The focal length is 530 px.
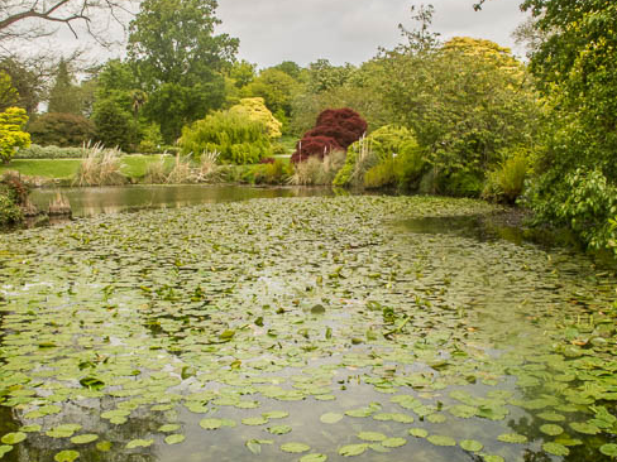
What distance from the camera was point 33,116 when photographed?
45.3 meters

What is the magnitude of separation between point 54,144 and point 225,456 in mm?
39621

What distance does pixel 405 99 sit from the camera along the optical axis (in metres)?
18.1

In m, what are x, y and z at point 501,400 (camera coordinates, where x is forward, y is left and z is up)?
(3.02, -1.10, -0.98)

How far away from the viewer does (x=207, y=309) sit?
486 centimetres

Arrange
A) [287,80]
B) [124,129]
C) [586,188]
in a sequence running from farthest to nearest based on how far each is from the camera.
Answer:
[287,80] → [124,129] → [586,188]

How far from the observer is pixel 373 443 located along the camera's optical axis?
2.58 m

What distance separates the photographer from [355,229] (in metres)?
10.5

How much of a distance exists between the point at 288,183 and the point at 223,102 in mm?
20845

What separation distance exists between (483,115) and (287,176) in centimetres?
1275

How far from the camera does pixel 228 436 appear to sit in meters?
2.68

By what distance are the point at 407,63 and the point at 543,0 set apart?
413 inches

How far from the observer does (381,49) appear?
20364mm

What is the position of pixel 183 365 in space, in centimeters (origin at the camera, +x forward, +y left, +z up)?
(355, 84, -91)

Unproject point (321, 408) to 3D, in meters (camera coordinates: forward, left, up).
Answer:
(2.99, -0.08, -1.01)

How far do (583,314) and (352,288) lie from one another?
2198mm

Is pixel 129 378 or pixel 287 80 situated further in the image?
pixel 287 80

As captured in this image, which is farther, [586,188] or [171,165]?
[171,165]

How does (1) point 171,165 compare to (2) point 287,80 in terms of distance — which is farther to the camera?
(2) point 287,80

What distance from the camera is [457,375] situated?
11.1ft

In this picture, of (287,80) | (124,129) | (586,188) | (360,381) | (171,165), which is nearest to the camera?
(360,381)

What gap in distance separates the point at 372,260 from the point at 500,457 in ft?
15.9

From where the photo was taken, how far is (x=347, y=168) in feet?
80.6
